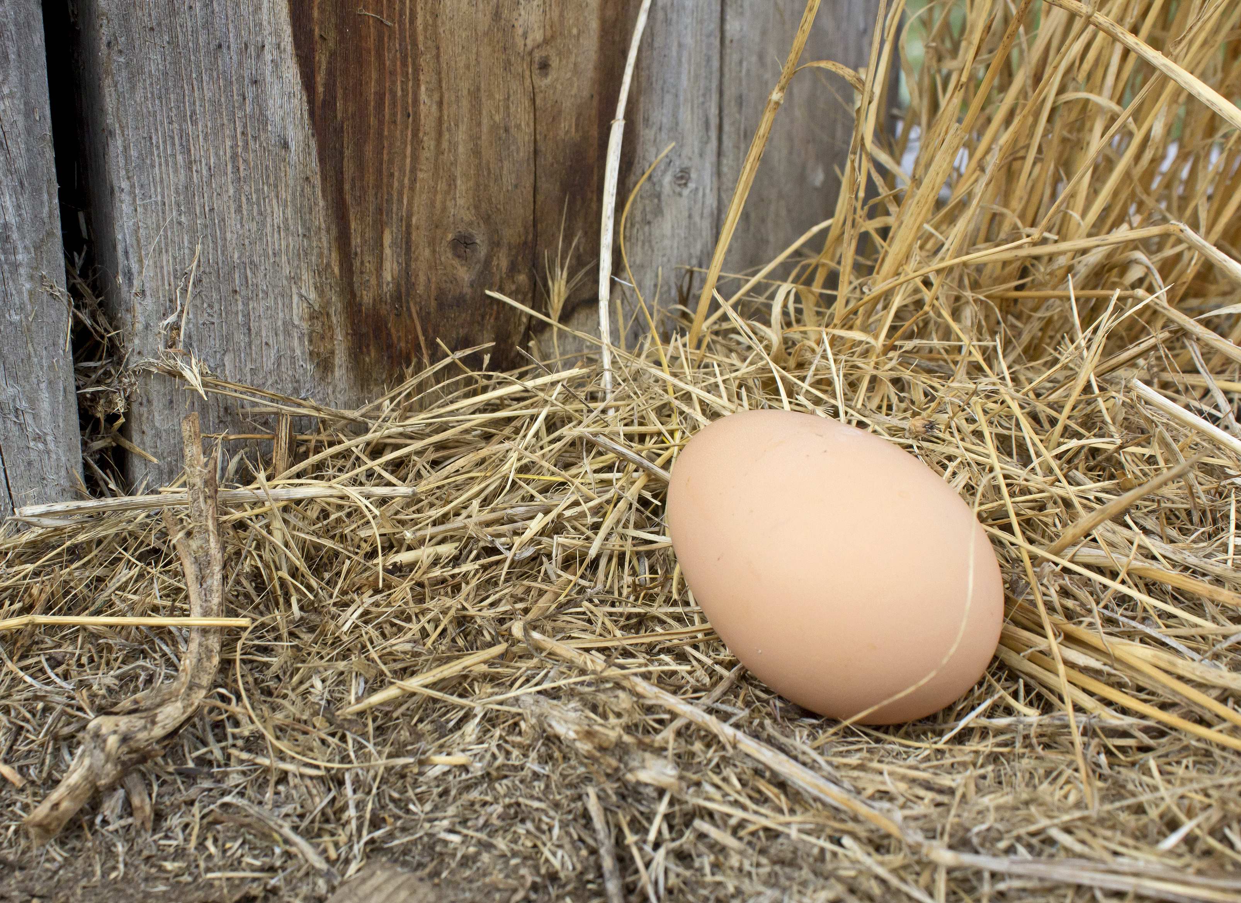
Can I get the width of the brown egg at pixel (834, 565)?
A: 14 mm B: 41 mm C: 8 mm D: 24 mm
B
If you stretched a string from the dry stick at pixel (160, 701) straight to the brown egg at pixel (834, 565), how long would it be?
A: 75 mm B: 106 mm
B
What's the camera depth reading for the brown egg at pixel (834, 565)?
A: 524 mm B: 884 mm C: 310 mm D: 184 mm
D
